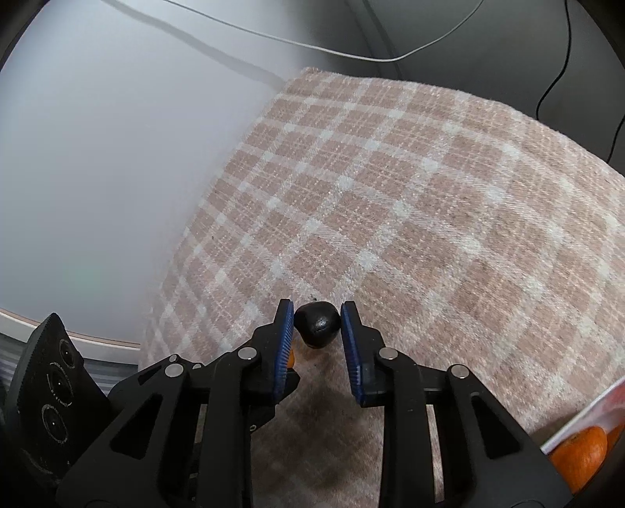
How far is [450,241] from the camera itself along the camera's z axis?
0.401ft

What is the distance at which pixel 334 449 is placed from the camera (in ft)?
0.361

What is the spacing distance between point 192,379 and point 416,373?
0.252ft

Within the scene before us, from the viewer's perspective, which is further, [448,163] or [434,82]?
[434,82]

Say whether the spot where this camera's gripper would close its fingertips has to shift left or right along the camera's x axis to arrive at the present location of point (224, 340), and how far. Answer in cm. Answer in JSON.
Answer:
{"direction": "left", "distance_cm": 7.5}

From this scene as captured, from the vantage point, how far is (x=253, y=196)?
0.703 feet

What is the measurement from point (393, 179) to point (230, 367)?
144 millimetres

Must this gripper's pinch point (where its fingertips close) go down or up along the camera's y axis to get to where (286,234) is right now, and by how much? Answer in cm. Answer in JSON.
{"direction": "up", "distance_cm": 4.6}

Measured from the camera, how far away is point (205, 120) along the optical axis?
0.723 ft

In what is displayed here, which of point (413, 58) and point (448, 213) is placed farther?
point (413, 58)

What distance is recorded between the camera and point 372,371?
72mm

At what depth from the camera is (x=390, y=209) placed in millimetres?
147

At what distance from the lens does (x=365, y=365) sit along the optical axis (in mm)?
74

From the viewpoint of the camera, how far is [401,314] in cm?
12.4

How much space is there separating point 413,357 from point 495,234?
0.275 ft

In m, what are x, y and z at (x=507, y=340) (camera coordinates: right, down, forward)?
(0.102, 0.049, 0.089)

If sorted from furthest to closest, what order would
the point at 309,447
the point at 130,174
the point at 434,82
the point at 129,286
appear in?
the point at 434,82
the point at 129,286
the point at 130,174
the point at 309,447

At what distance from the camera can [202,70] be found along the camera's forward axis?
183 mm

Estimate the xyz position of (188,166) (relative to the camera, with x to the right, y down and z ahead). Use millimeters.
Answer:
(-141, -91, 235)

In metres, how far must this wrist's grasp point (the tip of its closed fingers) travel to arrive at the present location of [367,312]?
0.031

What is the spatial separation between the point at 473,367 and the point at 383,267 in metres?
0.080

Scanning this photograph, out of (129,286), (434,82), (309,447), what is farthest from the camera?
(434,82)

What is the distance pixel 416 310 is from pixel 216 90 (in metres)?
0.278

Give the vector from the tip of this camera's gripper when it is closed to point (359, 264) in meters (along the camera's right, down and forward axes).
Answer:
(0.027, -0.026, 0.017)

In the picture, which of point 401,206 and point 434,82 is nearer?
point 401,206

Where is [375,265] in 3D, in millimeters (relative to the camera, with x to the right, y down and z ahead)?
(37, 11, 141)

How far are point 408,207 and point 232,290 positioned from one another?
5.82 inches
